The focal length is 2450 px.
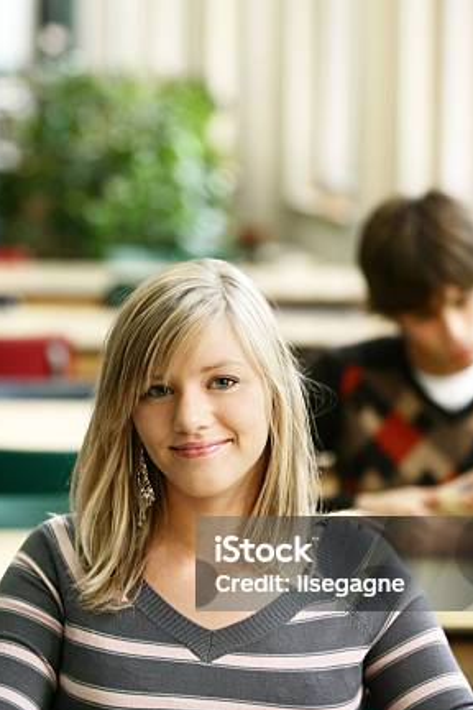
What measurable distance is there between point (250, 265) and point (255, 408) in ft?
29.2

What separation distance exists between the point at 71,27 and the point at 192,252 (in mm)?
10262

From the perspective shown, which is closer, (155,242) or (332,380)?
(332,380)

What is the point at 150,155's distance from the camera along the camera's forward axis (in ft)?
35.4

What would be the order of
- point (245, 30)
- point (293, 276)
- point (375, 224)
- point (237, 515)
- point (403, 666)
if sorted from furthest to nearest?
1. point (245, 30)
2. point (293, 276)
3. point (375, 224)
4. point (403, 666)
5. point (237, 515)

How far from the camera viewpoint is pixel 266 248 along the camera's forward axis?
12784mm

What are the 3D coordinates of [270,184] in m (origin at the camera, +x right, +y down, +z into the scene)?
(0.21, -1.04, 14.99)

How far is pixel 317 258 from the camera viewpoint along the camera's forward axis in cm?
1292

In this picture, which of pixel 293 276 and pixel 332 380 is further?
pixel 293 276

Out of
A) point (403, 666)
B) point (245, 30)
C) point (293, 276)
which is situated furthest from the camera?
point (245, 30)

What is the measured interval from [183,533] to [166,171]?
8919 mm

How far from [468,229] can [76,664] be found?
75.2 inches

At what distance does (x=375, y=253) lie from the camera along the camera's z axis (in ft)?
12.1

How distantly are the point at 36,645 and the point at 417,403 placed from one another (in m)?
1.95

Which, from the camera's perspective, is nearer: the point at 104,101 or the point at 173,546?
the point at 173,546

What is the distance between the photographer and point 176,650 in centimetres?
181

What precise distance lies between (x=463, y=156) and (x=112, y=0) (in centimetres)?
1001

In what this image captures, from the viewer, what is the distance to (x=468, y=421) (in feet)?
12.2

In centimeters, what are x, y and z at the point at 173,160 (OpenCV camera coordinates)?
(-28, -85, 1077)

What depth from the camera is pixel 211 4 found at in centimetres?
1605

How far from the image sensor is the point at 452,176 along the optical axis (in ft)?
32.5

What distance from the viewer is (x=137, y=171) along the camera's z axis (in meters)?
10.7

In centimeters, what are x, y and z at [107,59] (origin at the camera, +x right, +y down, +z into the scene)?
(-100, -230, 1917)
